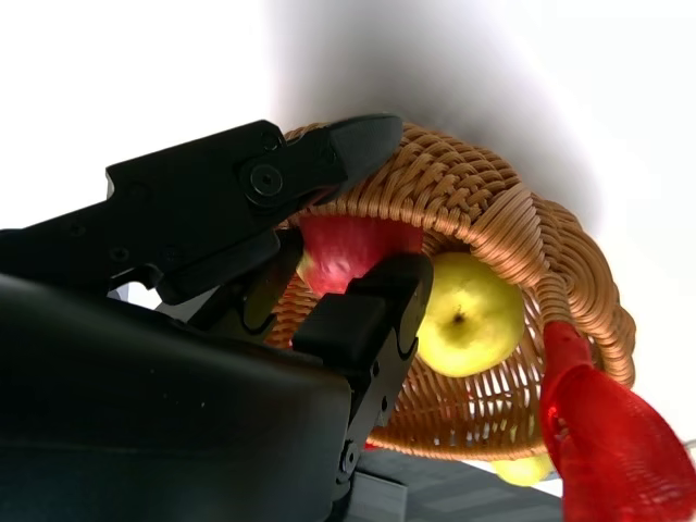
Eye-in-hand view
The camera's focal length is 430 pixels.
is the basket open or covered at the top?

open, no cover

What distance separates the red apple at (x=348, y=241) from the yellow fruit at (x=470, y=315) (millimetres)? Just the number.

60

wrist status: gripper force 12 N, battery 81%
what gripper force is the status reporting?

12 N

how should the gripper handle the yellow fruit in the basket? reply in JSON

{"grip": "gentle", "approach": "from above", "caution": "avoid bruising it or catching the basket rim"}

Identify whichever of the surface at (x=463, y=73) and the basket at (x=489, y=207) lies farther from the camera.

surface at (x=463, y=73)

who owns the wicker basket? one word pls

Unknown

